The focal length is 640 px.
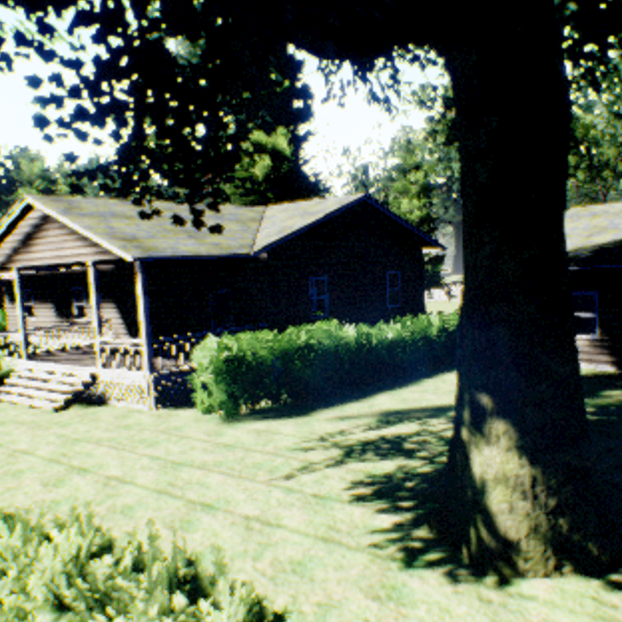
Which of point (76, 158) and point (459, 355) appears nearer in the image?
point (459, 355)

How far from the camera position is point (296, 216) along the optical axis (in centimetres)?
2504

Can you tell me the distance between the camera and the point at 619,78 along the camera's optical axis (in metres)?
35.3

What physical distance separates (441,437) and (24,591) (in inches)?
383

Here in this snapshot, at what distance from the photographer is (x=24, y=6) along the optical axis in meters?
11.3

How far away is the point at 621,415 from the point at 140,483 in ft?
36.2

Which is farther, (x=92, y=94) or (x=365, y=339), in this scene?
(x=365, y=339)

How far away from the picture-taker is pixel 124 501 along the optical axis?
1161 cm

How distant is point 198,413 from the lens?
60.3 feet

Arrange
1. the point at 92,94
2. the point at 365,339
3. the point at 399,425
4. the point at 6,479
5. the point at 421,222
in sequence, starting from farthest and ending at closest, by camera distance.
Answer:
the point at 421,222 → the point at 365,339 → the point at 399,425 → the point at 6,479 → the point at 92,94

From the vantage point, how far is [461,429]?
27.2 feet

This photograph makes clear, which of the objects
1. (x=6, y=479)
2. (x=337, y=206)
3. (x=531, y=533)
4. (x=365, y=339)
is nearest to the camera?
(x=531, y=533)

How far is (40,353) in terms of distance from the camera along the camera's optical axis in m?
27.0

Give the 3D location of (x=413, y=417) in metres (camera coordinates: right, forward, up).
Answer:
(2.70, 16.10, -2.75)

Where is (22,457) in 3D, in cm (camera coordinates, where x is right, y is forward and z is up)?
(-646, 1507, -335)

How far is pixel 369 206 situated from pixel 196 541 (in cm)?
1914

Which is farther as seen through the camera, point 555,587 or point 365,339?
point 365,339

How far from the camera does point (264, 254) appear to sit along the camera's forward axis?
22.4 meters

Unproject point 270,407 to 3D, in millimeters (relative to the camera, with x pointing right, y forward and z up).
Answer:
(-1082, 18500, -2810)

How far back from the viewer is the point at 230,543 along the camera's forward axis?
9.45m

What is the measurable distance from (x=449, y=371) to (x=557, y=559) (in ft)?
48.8

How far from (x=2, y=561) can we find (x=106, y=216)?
52.8 ft

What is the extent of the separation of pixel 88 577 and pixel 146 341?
13490mm
